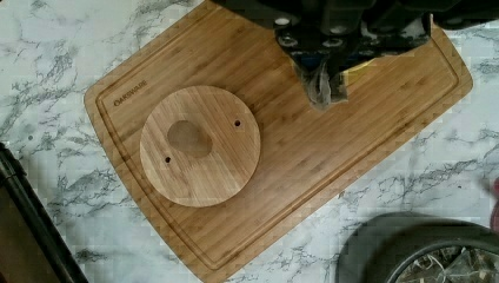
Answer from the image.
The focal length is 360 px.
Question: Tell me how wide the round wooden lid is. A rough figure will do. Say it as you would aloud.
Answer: Six inches.

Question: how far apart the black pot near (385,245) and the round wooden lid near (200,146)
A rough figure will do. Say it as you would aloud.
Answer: Eight inches.

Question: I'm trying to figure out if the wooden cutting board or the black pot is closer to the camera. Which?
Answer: The black pot.

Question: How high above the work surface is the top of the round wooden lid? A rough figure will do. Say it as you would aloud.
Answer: Four inches.

